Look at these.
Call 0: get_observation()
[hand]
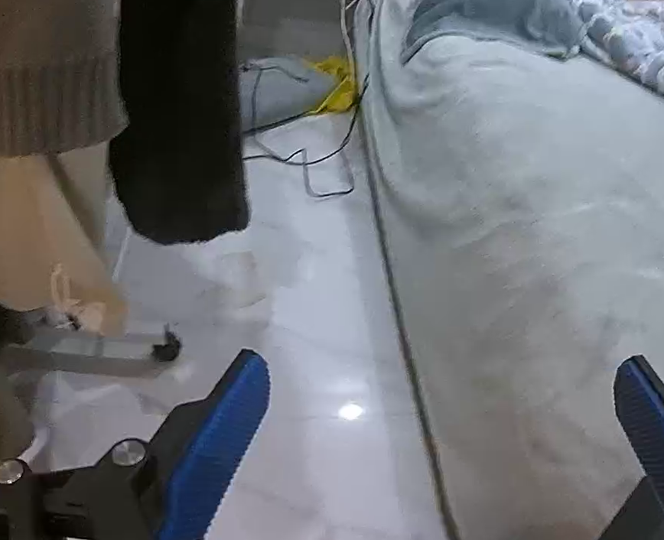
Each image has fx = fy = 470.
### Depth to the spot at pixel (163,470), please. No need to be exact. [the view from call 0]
From the look of it, the spot at pixel (163,470) is 8 centimeters from the camera.

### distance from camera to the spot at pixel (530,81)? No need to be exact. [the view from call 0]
The depth of the spot at pixel (530,81) is 66 centimeters.

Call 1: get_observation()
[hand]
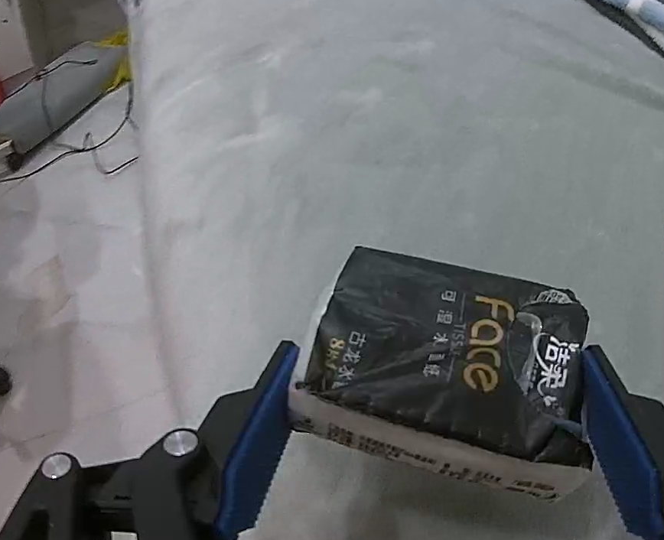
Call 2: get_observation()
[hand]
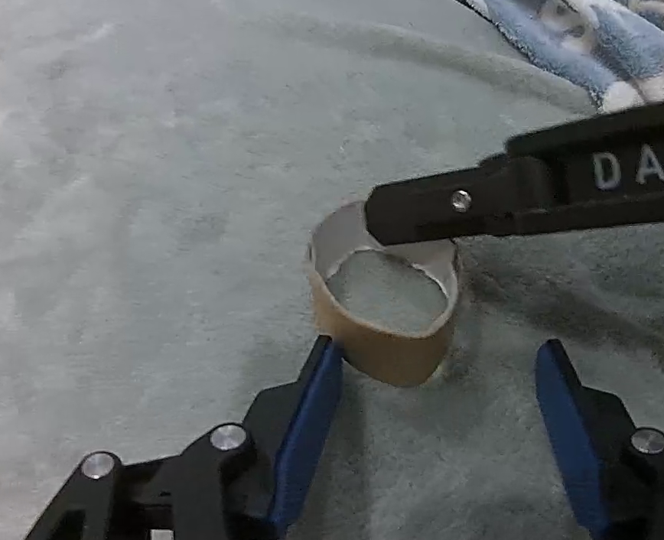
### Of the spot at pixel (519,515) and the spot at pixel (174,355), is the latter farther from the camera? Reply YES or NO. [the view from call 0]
YES

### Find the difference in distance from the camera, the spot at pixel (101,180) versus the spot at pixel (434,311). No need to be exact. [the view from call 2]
Along the optical axis, the spot at pixel (101,180) is offset behind the spot at pixel (434,311) by 3 centimeters.

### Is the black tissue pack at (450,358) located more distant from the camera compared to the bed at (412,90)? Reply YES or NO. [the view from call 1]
NO

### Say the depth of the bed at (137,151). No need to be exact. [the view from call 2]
The z-distance from the camera to the bed at (137,151) is 18 centimeters.

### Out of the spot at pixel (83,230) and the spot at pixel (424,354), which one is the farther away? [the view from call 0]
Seen from the camera, of the spot at pixel (83,230) and the spot at pixel (424,354) the further one is the spot at pixel (424,354).

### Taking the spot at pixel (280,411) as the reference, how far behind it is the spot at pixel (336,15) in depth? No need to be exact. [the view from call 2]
The offset in depth of the spot at pixel (336,15) relative to the spot at pixel (280,411) is 17 centimeters.

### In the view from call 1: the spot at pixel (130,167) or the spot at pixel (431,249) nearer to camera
Of the spot at pixel (130,167) and the spot at pixel (431,249), the one in front from the camera's view is the spot at pixel (431,249).

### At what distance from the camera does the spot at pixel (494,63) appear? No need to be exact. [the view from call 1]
From the look of it, the spot at pixel (494,63) is 33 centimeters from the camera.

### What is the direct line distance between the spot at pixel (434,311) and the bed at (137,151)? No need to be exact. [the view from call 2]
Measured point to point, the spot at pixel (434,311) and the bed at (137,151) are 14 centimeters apart.

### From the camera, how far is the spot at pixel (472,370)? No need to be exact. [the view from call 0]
Seen from the camera, the spot at pixel (472,370) lies at a depth of 49 centimeters.

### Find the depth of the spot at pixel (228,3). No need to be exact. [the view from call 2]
The scene depth at the spot at pixel (228,3) is 28 centimeters.

